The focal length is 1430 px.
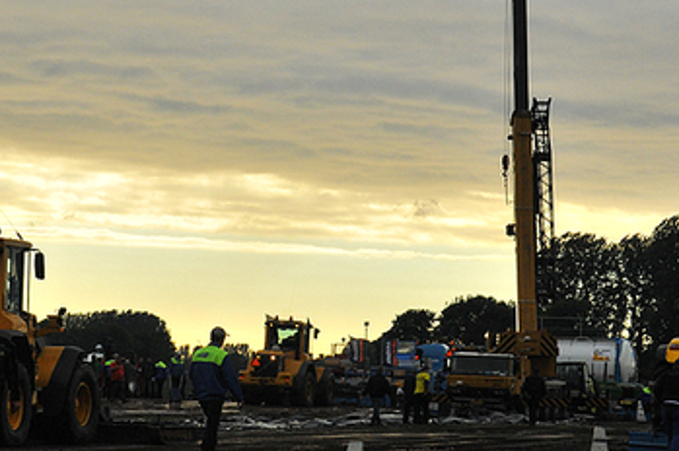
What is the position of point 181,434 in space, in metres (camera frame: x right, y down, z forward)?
(-2.70, 3.59, 24.30)

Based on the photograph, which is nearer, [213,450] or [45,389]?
[213,450]

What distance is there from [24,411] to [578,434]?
1623 centimetres

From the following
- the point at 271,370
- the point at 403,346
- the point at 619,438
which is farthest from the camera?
the point at 403,346

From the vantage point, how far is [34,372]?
22509 mm

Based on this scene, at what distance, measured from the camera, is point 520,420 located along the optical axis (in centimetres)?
4359

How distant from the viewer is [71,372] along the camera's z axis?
23.0 meters

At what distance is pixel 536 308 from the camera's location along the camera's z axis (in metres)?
43.7

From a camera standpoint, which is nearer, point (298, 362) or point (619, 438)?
point (619, 438)

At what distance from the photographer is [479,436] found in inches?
1258

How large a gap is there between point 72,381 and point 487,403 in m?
24.0

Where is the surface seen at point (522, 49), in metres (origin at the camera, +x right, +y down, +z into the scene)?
(5.44, -5.24, 43.10)

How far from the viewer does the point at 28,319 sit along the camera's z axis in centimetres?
2286

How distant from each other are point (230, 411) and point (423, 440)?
16.4 metres

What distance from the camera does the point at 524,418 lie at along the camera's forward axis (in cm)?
4413

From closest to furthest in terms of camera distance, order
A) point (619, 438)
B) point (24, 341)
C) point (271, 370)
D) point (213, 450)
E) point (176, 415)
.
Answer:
point (213, 450)
point (24, 341)
point (619, 438)
point (176, 415)
point (271, 370)

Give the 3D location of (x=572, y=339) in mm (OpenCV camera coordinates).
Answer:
(9590, 4692, 59163)

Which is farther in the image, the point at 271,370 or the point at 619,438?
the point at 271,370

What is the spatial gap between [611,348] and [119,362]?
65.6ft

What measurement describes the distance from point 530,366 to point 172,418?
40.5 ft

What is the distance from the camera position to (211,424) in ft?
60.1

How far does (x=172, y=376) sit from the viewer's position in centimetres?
4808

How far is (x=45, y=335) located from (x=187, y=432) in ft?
9.88
